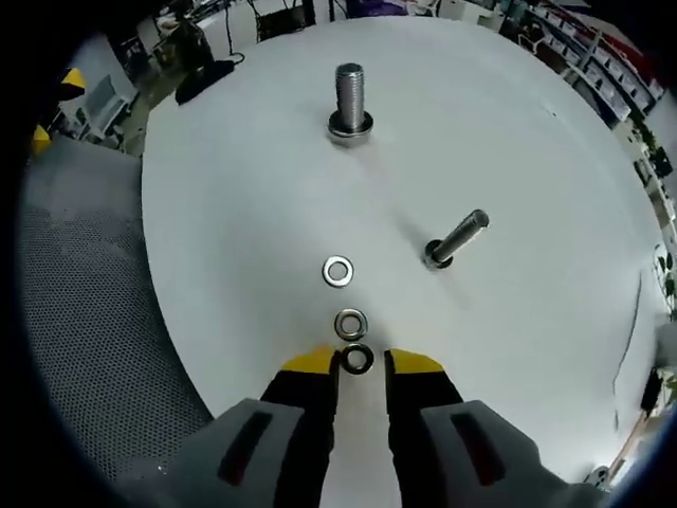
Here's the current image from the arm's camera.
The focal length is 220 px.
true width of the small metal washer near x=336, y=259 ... 0.7 inches
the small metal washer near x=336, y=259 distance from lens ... 5.5 inches
